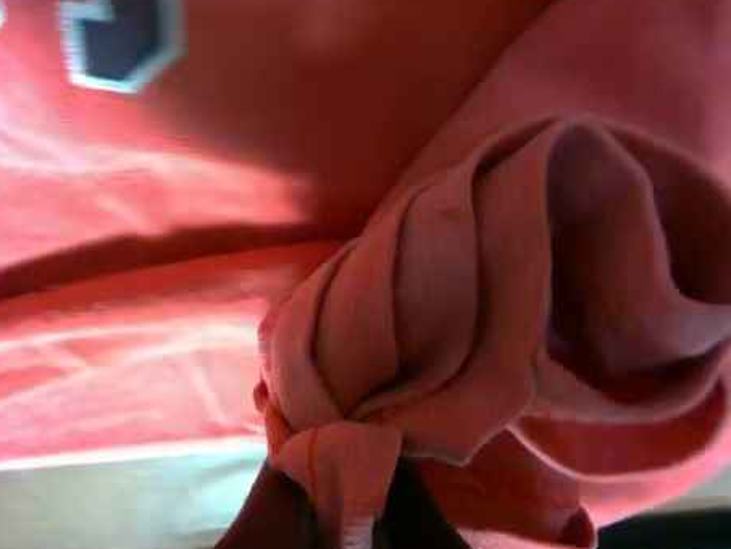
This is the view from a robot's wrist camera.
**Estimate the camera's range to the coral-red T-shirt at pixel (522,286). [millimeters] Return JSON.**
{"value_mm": 79}

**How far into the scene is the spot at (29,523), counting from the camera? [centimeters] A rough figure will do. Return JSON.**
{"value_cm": 21}

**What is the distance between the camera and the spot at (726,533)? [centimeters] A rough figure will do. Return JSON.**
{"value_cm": 30}

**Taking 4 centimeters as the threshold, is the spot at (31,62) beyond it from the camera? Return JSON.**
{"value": true}

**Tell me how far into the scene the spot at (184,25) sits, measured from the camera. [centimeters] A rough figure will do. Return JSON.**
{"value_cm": 8}

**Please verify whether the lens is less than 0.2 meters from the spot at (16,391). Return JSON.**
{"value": true}

